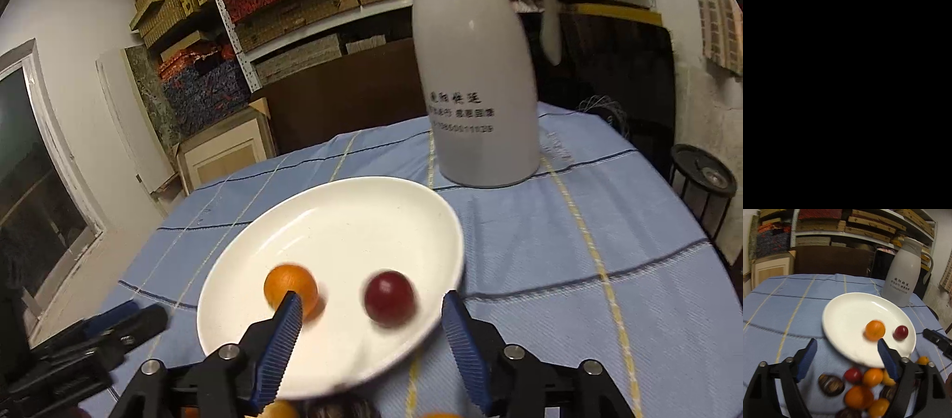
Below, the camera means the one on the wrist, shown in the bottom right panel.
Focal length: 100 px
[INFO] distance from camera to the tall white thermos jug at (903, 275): 32 cm
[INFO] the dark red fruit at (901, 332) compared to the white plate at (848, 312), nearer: the dark red fruit
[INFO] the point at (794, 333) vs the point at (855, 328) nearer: the point at (794, 333)
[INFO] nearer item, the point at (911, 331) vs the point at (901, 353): the point at (901, 353)
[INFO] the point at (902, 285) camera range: 34 cm
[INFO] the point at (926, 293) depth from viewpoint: 124 cm
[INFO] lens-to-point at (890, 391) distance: 12 cm
